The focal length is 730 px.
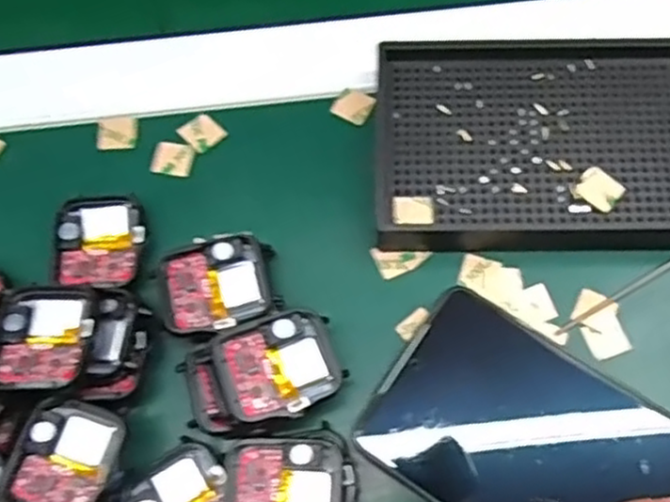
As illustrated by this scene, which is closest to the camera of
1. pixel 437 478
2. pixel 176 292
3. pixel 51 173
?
pixel 437 478

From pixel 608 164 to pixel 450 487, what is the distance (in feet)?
0.494

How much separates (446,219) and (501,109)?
0.058m

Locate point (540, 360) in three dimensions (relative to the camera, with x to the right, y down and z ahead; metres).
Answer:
(0.082, 0.044, 0.288)

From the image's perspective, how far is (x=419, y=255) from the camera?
0.313m

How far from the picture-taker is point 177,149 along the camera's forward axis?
339 millimetres

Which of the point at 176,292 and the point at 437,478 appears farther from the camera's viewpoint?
the point at 176,292

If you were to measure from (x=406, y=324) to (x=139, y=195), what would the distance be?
0.429ft

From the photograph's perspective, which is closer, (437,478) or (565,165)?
(437,478)

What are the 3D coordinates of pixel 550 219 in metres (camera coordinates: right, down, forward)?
(0.089, -0.013, 0.300)

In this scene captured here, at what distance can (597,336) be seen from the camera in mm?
294

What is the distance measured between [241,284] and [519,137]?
0.134 meters

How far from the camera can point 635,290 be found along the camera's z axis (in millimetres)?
302

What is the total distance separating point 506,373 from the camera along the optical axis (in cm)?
28.7

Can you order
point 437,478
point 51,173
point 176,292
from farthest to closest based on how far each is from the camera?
point 51,173
point 176,292
point 437,478

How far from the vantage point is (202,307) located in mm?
296

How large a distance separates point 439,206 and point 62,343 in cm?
15.8

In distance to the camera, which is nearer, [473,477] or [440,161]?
[473,477]

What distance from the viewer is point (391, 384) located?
0.282 metres

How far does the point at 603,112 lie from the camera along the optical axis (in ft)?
1.039

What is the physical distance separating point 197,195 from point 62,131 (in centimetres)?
7.3

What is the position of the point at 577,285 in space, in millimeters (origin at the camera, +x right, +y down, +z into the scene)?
(103, 14, 305)

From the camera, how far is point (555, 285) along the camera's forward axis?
30.6cm
